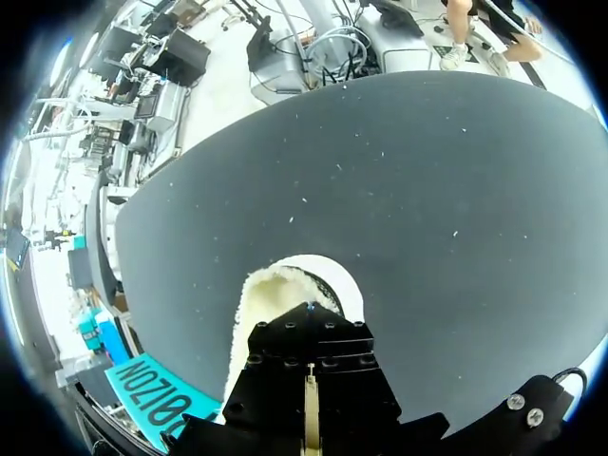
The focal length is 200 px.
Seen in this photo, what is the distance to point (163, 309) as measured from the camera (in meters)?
0.240

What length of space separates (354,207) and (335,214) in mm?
14

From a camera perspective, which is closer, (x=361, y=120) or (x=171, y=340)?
(x=361, y=120)

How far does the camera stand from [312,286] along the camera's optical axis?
0.338 feet

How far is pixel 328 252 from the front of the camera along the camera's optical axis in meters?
0.143

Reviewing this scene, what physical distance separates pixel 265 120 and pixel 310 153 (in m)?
0.059

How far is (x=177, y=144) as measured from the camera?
1.278 meters

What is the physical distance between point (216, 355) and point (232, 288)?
11.4cm

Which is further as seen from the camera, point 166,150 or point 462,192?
point 166,150

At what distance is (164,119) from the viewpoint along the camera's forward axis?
1.095 m

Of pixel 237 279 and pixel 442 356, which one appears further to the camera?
pixel 237 279

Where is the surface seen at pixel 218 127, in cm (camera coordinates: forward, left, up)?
(112.3, 64.6, 74.1)

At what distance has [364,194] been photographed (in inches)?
5.16

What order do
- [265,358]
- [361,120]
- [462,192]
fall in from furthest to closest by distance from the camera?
1. [361,120]
2. [462,192]
3. [265,358]

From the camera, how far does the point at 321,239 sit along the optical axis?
144 millimetres

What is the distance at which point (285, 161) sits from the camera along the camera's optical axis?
5.90 inches

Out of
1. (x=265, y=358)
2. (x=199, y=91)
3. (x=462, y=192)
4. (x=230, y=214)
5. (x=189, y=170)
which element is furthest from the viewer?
(x=199, y=91)

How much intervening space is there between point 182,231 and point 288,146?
0.519ft

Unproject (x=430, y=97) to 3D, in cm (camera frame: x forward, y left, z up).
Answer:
(10.6, -9.0, 10.6)

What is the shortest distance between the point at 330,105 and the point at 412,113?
6.4 cm

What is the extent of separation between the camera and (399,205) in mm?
124

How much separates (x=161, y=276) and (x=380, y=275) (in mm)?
293

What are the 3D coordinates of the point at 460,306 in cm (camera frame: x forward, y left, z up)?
(11.0, -10.7, -5.1)
